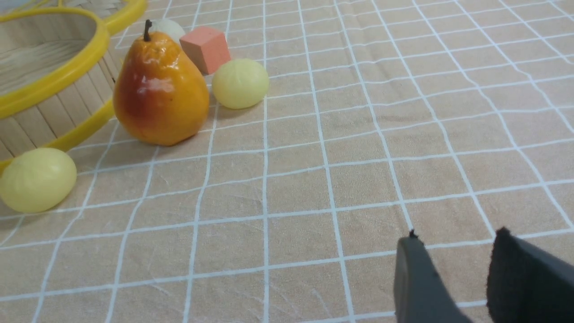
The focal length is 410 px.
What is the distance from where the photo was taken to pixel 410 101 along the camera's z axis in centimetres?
37.7

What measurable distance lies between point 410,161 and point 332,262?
0.109 m

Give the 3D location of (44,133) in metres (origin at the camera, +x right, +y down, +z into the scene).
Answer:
(-0.227, -0.032, 0.369)

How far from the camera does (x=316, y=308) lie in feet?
0.803

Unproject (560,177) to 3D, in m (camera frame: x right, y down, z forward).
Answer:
(0.187, 0.006, 0.289)

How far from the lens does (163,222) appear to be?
307 mm

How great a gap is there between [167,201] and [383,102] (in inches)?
8.35

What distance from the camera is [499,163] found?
0.306 m

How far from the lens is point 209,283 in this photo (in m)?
0.266

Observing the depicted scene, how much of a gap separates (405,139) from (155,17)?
0.444m

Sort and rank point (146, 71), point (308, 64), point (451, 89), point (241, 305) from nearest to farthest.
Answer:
point (241, 305) → point (146, 71) → point (451, 89) → point (308, 64)

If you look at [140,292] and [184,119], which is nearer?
[140,292]

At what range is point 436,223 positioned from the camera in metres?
0.276

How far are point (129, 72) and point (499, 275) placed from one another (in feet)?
1.020

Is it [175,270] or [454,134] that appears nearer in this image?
[175,270]

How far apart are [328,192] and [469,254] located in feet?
0.344

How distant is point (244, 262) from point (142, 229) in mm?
87

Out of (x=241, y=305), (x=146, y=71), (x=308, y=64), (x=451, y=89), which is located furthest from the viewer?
(x=308, y=64)

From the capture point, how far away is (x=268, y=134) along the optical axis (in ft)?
1.205

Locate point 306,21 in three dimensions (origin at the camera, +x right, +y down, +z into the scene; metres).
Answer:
(0.015, -0.192, 0.531)

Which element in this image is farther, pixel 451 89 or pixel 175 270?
pixel 451 89

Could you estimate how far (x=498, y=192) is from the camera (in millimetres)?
287

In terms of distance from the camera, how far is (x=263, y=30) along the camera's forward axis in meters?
0.528
